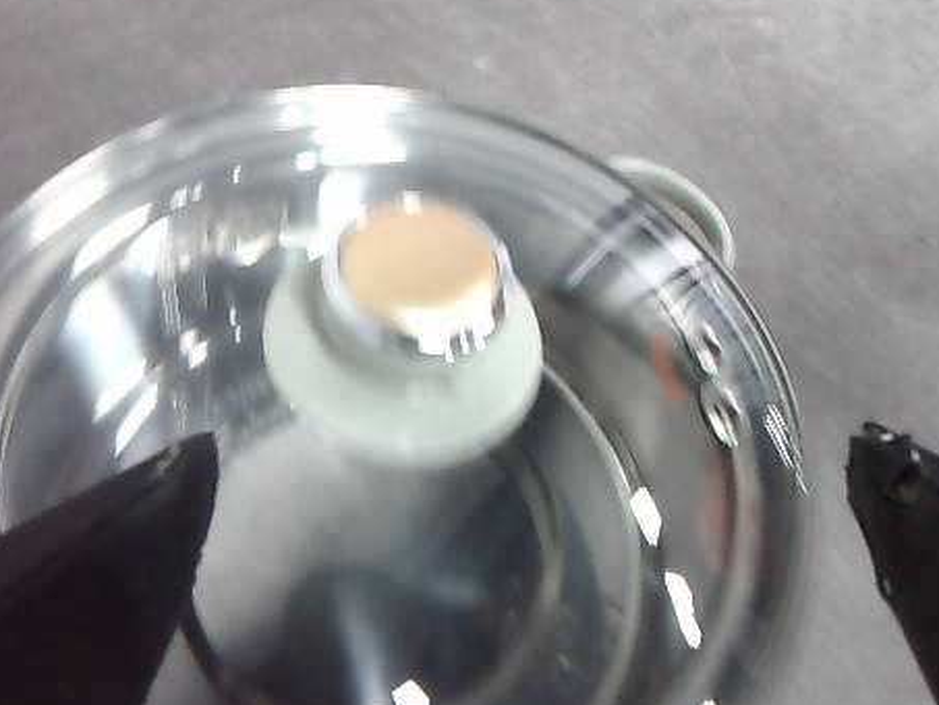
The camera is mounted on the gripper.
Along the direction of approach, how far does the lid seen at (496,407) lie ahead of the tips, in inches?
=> Approx. 3.7in.
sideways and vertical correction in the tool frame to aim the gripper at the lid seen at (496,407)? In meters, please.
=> The in-plane displacement from the gripper axis to the lid seen at (496,407) amounts to 0.010m left and 0.043m down.
